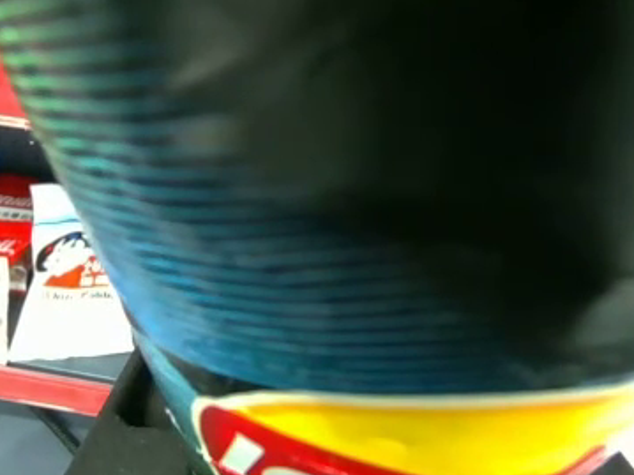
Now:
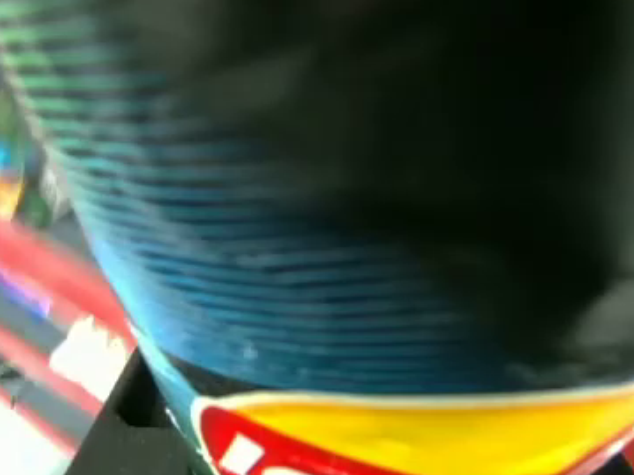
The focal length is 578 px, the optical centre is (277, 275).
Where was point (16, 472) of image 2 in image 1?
out of view
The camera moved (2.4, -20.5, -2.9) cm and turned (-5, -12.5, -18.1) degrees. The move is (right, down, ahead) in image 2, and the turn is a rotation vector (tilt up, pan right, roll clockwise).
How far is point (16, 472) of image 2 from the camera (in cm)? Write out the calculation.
Same point in image 1: out of view, so can't triangulate
Depth ≈ 112.4 cm
